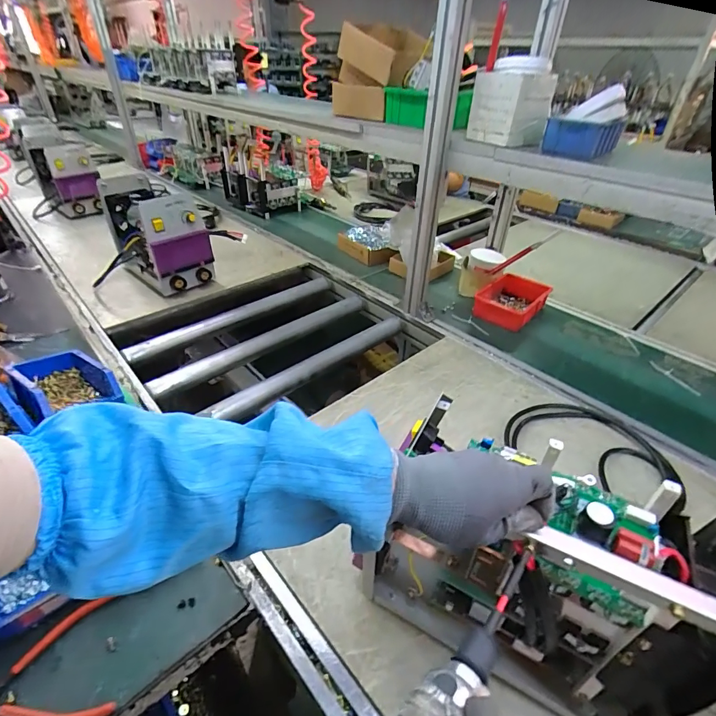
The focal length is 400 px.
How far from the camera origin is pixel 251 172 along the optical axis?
1627 mm

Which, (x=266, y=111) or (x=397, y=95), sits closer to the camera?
(x=397, y=95)

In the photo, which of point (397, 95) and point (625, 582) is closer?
point (625, 582)

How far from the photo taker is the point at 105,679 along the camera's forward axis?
396 millimetres

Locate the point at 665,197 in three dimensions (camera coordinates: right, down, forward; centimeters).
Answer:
(43.9, -23.0, 56.7)

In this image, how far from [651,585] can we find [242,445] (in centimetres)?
30.6

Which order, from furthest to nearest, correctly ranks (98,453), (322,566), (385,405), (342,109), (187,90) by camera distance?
(187,90) → (342,109) → (385,405) → (322,566) → (98,453)

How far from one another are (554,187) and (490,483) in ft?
1.937

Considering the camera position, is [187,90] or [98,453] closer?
[98,453]

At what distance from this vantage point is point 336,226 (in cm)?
156.9

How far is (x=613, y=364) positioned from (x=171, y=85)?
1.962 metres

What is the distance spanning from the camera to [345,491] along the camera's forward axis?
250 mm

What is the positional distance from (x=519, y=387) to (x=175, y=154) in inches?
81.94

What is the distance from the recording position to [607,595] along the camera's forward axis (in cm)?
31.5

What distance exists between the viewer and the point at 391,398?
2.544 feet

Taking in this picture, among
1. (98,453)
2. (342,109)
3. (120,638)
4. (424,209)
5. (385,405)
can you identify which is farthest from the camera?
(342,109)

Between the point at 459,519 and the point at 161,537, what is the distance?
0.642 feet

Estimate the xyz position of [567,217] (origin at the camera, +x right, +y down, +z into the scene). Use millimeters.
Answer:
(846, -567, 1603)

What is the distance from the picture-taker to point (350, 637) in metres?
0.455

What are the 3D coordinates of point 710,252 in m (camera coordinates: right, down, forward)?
(1.232, -0.368, 1.388)

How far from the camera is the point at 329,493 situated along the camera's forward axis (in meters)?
0.248

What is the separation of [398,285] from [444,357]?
0.387 meters

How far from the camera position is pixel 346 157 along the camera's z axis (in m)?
2.173
